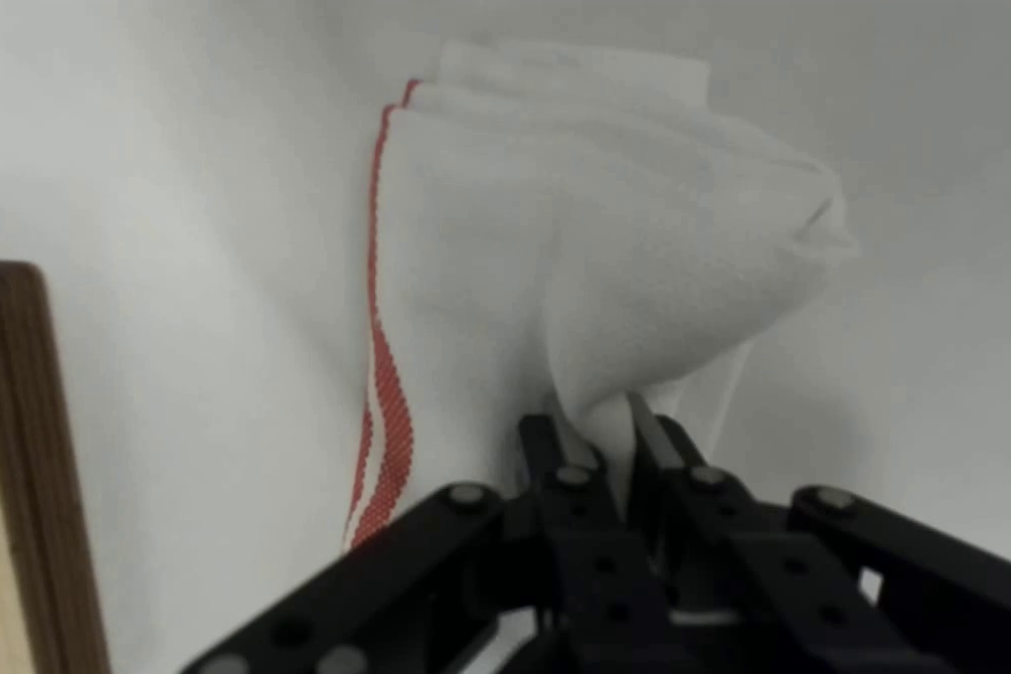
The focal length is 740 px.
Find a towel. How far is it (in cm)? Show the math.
Position in the image: (605, 229)
Edges: (367, 288), (779, 318)
Size in the image = sqrt((779 - 367)^2 + (318 - 288)^2) = 413 px
Real size: about 9.0 cm
Distance = focal length * real size / size in the image = 740 * 9.0 / 413 = 16.1 cm
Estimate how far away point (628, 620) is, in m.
0.087
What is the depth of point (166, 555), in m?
0.230
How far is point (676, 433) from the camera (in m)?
0.151
